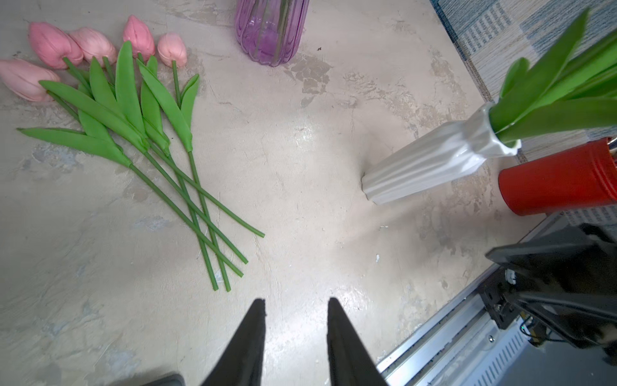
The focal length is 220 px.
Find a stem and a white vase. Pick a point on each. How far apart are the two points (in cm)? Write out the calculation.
Stem: at (165, 198), depth ≈ 25.2 cm
White vase: at (448, 153), depth ≈ 22.6 cm
Difference in the image plane ≈ 31.6 cm
Depth difference = 25.2 - 22.6 = 2.6 cm
Total distance = sqrt(difference in the image plane^2 + depth difference^2) = sqrt(31.6^2 + 2.6^2) = 31.7 cm
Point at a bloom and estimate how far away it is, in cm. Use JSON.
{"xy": [52, 44], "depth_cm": 22.3}
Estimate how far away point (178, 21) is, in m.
0.33
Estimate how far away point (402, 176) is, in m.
0.28
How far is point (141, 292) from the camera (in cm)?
22.4
